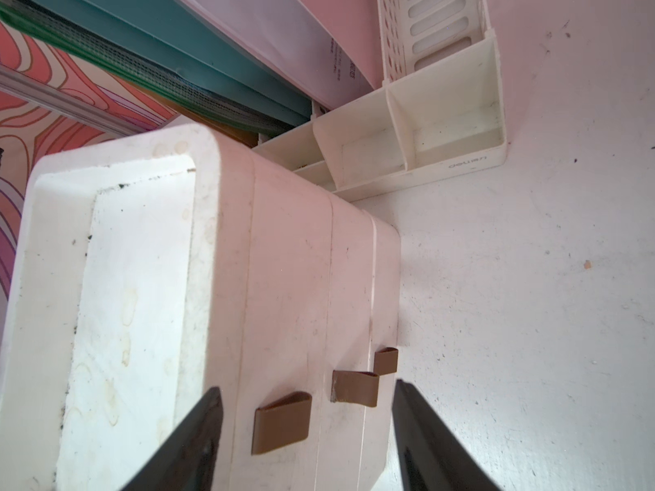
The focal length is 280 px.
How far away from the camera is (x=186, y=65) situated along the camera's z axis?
0.761 feet

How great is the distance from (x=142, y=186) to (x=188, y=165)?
64mm

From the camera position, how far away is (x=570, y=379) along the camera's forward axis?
9.54 inches

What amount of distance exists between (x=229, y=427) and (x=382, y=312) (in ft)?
0.585

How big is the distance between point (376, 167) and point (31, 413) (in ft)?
1.222

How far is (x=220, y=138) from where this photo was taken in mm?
127

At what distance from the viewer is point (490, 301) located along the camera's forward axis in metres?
0.277

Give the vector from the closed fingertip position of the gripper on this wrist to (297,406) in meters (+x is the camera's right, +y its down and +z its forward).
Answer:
(-0.011, 0.033, 0.058)

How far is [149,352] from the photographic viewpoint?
0.157 metres

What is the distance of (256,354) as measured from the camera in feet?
0.454

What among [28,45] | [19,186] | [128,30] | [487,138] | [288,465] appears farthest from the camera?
[19,186]

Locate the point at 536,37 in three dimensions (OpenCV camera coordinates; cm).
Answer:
(20.5, -19.1, 28.7)

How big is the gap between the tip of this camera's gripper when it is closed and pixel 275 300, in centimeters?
6.3

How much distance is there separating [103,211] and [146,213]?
2.64 inches

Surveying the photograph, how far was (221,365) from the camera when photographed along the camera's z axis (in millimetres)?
121

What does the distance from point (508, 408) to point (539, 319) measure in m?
0.080

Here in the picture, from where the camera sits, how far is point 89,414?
186 mm

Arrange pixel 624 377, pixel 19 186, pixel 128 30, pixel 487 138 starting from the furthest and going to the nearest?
pixel 19 186, pixel 487 138, pixel 624 377, pixel 128 30

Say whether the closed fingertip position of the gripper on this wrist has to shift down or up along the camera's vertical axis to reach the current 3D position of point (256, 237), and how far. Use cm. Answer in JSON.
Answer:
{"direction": "up", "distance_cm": 5.5}

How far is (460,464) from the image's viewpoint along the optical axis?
6.6 cm

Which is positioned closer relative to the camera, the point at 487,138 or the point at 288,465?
the point at 288,465

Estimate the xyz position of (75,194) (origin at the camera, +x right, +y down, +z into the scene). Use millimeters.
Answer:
(-205, -38, 209)

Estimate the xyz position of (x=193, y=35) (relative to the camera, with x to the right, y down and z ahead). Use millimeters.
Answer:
(-110, -159, 216)

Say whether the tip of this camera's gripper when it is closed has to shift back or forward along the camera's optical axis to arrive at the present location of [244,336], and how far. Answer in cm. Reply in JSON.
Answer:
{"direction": "forward", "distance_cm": 3.6}

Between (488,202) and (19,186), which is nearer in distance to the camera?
(488,202)

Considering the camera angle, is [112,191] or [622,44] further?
[622,44]

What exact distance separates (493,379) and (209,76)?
37.2 cm
